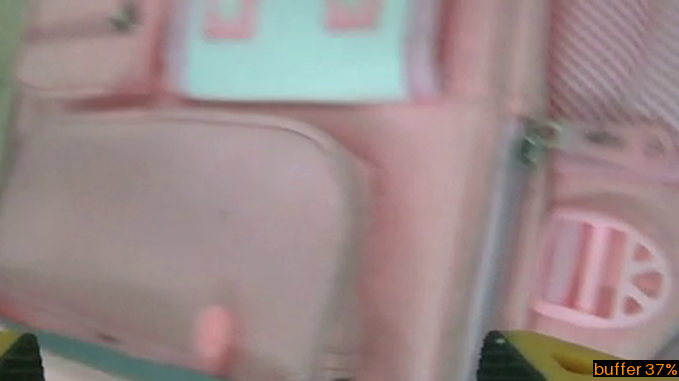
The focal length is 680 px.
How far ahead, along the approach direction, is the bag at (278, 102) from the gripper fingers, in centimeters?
Around 15.8 cm
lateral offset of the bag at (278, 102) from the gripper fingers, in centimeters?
Right by 0.5 cm
